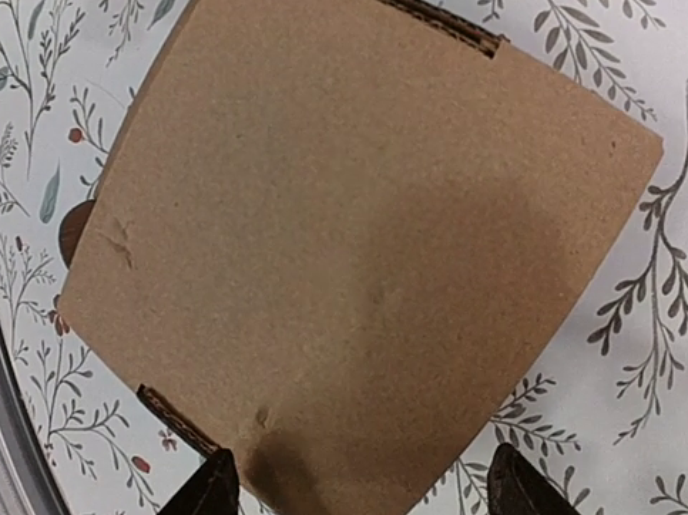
Straight-line distance, point (231, 315) to point (154, 144) (centimetres)?
4.3
Point (154, 144) — depth (centimetres)?
10.4
How much further from the camera does point (606, 512) appear to be than point (231, 315) (centimetres)?
3.2
So how far away from us is point (212, 150) in this picture (centimetres)?
9.9
30 cm: is point (158, 3) farther than that from the camera? (yes/no)
No
Point (158, 3) and point (212, 150): distance (centimetres)?
12.9
What distance separates point (147, 401) from the camera (centimetres)?
11.0
